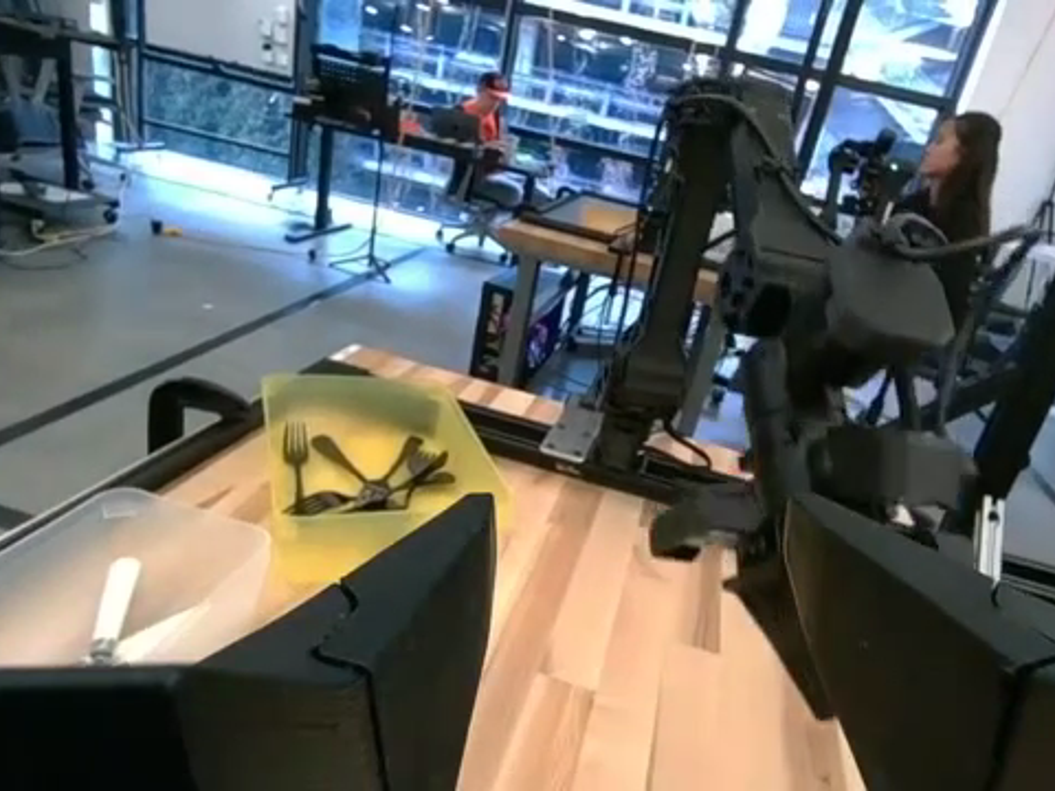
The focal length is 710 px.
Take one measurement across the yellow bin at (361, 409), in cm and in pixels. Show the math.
Physical size ~ 19.9 cm
Edges: (270, 481), (496, 467)
Size in pixels = sqrt((496 - 270)**2 + (481 - 467)**2) = 226 px
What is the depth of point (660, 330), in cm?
68.8
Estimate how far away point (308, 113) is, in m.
3.82
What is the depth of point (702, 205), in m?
0.63
